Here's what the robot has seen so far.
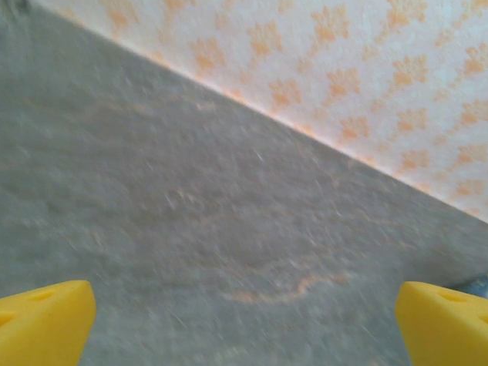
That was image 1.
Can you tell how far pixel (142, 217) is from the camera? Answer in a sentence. It's about 315 millimetres away.
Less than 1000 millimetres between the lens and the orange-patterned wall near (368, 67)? yes
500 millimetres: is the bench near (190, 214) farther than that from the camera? no
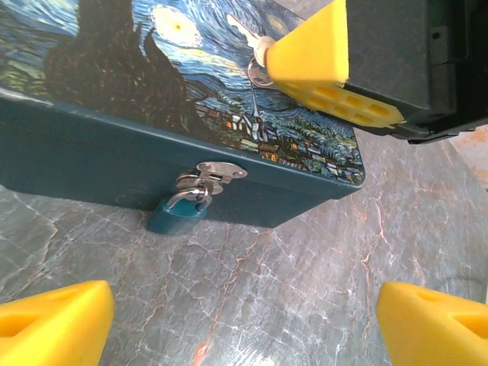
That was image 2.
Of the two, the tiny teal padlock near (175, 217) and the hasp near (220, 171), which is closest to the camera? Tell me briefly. The hasp, it seems.
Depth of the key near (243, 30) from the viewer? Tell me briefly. Close to 161 millimetres.
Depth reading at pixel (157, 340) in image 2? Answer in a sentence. It's roughly 144 millimetres from the lens.
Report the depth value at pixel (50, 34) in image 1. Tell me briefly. 409 millimetres from the camera.
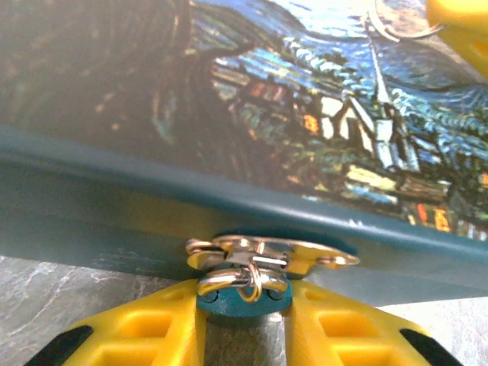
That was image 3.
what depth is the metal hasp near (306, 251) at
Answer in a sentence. It's roughly 67 millimetres from the lens.
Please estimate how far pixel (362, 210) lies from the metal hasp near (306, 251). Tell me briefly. approx 15 millimetres
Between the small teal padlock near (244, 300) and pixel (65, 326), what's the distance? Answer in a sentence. The distance is about 51 millimetres.
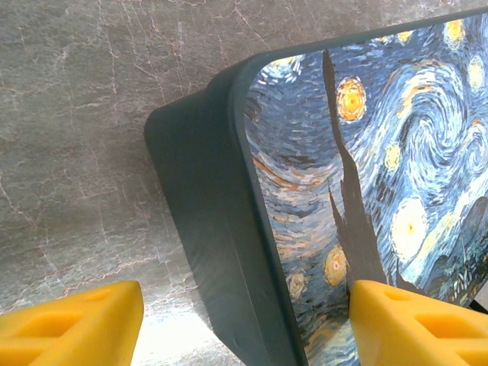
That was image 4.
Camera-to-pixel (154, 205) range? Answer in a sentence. I'd say 132 millimetres.
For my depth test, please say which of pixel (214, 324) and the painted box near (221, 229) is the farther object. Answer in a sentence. The farther one is pixel (214, 324).
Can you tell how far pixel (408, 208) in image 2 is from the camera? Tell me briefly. Somewhere near 335 millimetres.
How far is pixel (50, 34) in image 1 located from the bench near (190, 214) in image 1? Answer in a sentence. It comes to 322 millimetres.
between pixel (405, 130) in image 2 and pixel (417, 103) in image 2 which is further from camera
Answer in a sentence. Pixel (405, 130) in image 2 is farther.
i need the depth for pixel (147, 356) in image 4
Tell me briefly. Close to 134 millimetres.
